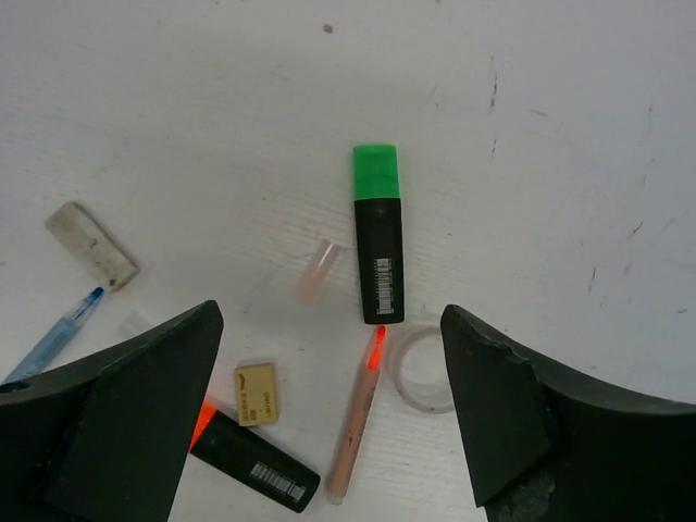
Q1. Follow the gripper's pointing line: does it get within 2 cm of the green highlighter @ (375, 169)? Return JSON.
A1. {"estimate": false}

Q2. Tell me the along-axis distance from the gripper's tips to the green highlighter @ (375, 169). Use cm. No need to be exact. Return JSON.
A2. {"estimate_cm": 12}

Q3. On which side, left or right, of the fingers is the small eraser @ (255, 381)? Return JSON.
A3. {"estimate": "left"}

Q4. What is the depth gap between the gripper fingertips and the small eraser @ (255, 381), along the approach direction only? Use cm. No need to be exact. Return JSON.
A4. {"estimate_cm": 2}

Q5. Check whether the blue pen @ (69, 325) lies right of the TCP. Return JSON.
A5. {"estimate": false}

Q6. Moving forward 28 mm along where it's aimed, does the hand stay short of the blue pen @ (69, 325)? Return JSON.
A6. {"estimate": true}

